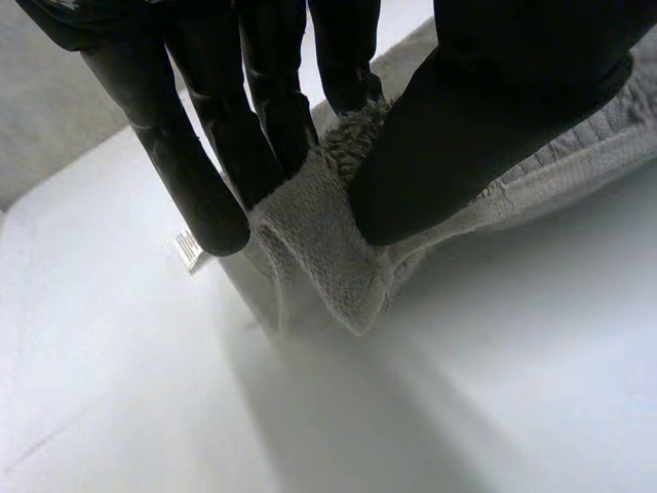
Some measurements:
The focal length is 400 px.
Question: Work out how far the spot at <7, 178> is from the spot at <26, 430>.
Options: 36cm | 51cm
Answer: 51cm

Question: Tell me the distance from the viewpoint to the spot at <7, 178>.
Options: 97cm | 63cm
Answer: 63cm

Question: how much behind the spot at <556, 359> is the spot at <97, 126>
Options: 24cm | 171cm | 46cm | 89cm
Answer: 46cm

